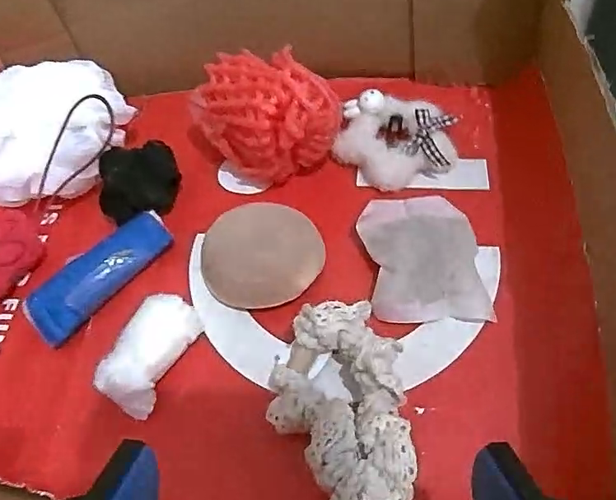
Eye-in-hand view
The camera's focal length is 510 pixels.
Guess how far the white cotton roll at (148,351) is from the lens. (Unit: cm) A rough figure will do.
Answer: About 18 cm.
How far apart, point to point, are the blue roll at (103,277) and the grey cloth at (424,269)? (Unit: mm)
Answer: About 138 mm.
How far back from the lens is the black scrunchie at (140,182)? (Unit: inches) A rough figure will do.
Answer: About 9 in.
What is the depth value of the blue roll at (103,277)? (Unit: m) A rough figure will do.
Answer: About 0.21 m.
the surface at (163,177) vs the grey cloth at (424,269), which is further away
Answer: The surface at (163,177).
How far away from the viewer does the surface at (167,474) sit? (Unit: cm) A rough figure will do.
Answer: About 17 cm.
